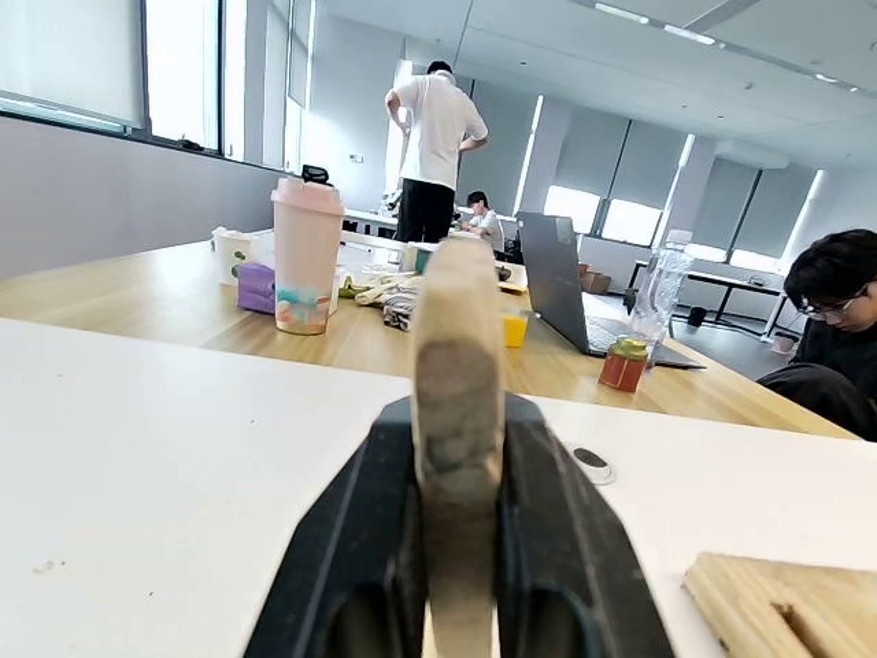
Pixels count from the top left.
**Going sideways from the left border of the picture to the cup, would the path cross the bottle located at (668, 267)'s horizontal position?**
No

**If I'm facing the camera, should I look to my left or right of the bottle located at (668, 267) to find the cup?**
Right

